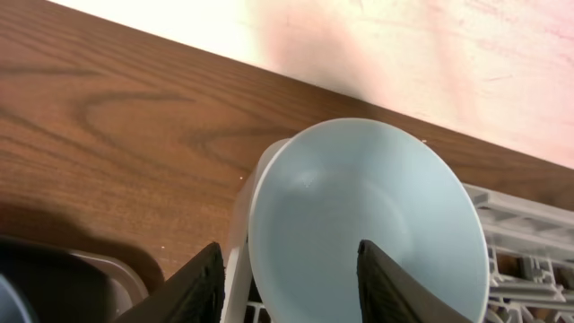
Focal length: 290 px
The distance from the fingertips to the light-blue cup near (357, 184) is 3.7 in.
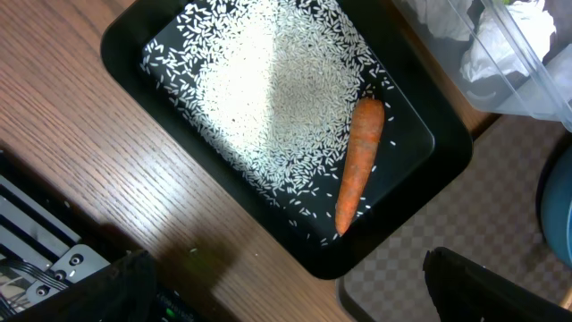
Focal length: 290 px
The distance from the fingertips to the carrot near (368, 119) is 7.2 in.
